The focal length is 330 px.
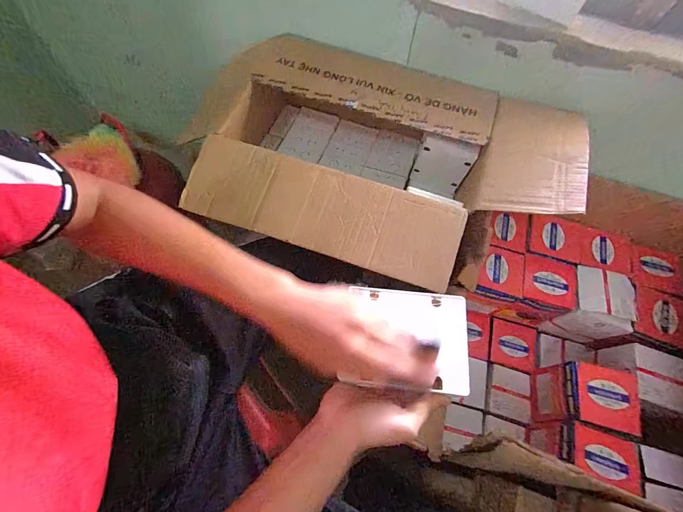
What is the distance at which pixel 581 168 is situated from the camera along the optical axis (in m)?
0.519

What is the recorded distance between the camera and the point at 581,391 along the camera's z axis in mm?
727

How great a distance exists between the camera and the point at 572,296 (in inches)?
31.67

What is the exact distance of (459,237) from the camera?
20.93 inches

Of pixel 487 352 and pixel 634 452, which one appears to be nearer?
pixel 634 452

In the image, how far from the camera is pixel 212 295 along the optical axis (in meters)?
0.351

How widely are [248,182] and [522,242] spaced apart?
69.7 centimetres

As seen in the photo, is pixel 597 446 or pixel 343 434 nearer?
pixel 343 434

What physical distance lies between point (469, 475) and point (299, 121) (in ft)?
2.907

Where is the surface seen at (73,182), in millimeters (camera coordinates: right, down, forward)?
(-254, -70, 307)

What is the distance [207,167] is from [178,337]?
0.941ft

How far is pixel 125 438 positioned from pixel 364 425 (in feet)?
1.000

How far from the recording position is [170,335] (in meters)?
0.473

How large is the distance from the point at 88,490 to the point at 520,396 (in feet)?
2.966

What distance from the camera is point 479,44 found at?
614 mm

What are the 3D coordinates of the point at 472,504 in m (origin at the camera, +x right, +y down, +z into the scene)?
(0.258, 0.493, 0.671)

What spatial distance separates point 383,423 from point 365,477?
585mm

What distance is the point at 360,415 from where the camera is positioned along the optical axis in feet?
1.059

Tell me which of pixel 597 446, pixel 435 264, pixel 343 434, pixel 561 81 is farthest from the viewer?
pixel 597 446

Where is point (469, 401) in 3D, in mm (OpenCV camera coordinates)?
(327, 372, 859)

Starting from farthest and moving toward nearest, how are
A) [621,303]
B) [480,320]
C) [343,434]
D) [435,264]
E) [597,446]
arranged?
1. [480,320]
2. [621,303]
3. [597,446]
4. [435,264]
5. [343,434]

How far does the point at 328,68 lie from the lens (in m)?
0.664
